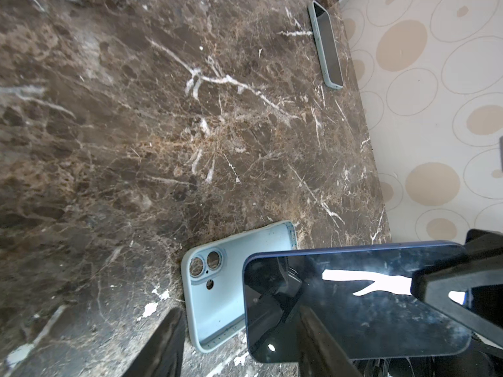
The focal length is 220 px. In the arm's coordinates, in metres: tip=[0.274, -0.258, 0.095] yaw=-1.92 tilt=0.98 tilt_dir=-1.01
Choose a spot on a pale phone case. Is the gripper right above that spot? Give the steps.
Pale phone case: pixel (215, 306)
Where the gripper would land: (155, 296)
Offset right in the picture ≈ 0.051 m
Offset up in the picture ≈ -0.013 m
Picture right, in the arm's axes = (cos(yaw), sin(yaw)) = (cos(-1.92), sin(-1.92)) = (-0.342, -0.940)
Picture up, in the arm's axes = (-sin(yaw), cos(yaw)) = (0.940, -0.342)
Move = offset right × picture right + offset up × picture up = 0.051 × (-0.342, -0.940) + (-0.013) × (0.940, -0.342) = (-0.030, -0.043) m
Goal = tip + move = (0.274, -0.258) + (-0.030, -0.043) = (0.244, -0.301) m
Distance to move = √((-0.030)² + (-0.043)²) = 0.052 m
Lined up (within 0.02 m)? 0.052 ≥ 0.02, so no
